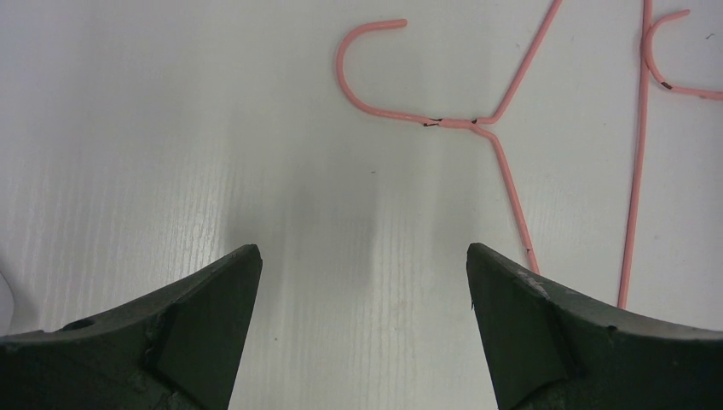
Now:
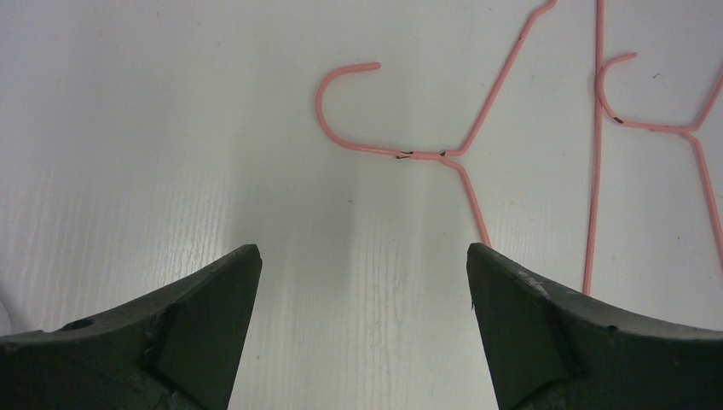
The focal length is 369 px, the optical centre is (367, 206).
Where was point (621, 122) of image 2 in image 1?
[669, 88]
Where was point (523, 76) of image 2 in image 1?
[563, 36]
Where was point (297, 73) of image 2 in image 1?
[315, 31]
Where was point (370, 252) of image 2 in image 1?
[395, 227]
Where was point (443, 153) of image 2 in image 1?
[475, 120]
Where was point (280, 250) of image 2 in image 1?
[298, 225]
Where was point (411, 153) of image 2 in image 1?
[440, 120]
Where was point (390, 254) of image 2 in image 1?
[416, 230]
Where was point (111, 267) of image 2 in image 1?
[118, 241]
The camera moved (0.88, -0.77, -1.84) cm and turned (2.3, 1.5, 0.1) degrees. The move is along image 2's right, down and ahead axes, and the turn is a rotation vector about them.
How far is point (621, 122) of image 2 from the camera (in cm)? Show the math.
Same point in image 1: (669, 88)
Lens distortion: small
With the camera's turn undone = (669, 88) rotated by (-2.3, -1.5, -0.1) degrees = (650, 106)
Disparity in x = 650 − 621 = 29 px
Pixels from centre = 650 − 367 = 283 px
Depth = (focal length × move right − pixels from centre × move ahead) ÷ disparity = (369 × 0.88 − 283 × (-1.84)) ÷ 29 = (324.72 − (-520.72)) ÷ 29 = 845.44 ÷ 29 = 29.2 cm
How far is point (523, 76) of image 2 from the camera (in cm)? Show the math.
Same point in image 1: (563, 36)
Lens distortion: small
With the camera's turn undone = (563, 36) rotated by (-2.3, -1.5, -0.1) degrees = (547, 55)
Disparity in x = 547 − 523 = 24 px
Pixels from centre = 547 − 367 = 180 px
Depth = (focal length × move right − pixels from centre × move ahead) ÷ disparity = (369 × 0.88 − 180 × (-1.84)) ÷ 24 = (324.72 − (-331.2)) ÷ 24 = 655.92 ÷ 24 = 27.3 cm
